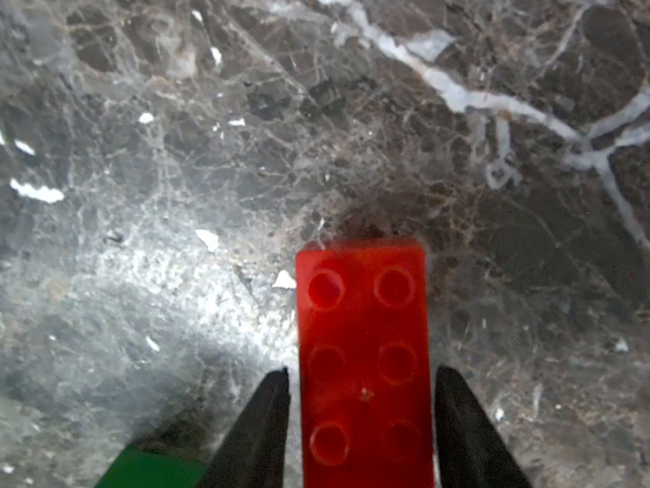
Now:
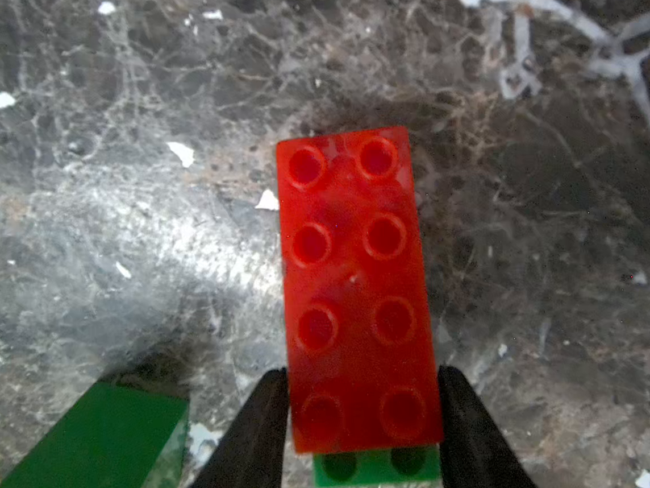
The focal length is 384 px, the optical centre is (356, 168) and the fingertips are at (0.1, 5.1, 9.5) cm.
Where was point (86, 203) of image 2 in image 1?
[121, 284]
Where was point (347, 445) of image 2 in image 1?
out of view
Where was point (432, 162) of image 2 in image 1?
[429, 244]
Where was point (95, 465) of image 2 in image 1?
out of view
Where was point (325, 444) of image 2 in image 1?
out of view
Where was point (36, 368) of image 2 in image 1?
[69, 436]
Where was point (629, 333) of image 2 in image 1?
[616, 397]
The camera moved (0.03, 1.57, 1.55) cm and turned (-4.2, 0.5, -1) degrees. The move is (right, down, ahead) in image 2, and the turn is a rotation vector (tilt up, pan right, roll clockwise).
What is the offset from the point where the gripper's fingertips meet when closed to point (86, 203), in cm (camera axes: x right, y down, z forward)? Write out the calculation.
Match in image 1: (121, 284)
Lens distortion: small, but non-square pixels can throw off triangulation
Depth by eye ~ 11.3 cm
Right of the camera = (x - centre x) * depth / focal length = (86 - 356) * 11.3 / 384 = -7.9 cm
Down from the camera = (y - centre y) * depth / focal length = (203 - 168) * 11.3 / 384 = 1.0 cm
From the fingertips = (right, down, depth) - fingertips = (-7.9, 1.0, 11.3) - (0.1, 5.1, 9.5) = (-8.0, -4.1, 1.8) cm
Between the fingers? no
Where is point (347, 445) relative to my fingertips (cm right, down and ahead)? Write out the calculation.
Match in image 1: out of view, so can't triangulate
Depth by eye ~ 8.2 cm
Right of the camera ~ -0.2 cm
Down from the camera ~ 5.5 cm
From the fingertips = (right, down, depth) - fingertips = (-0.2, 5.5, 8.2) - (0.1, 5.1, 9.5) = (-0.3, 0.4, -1.3) cm
Between the fingers? yes
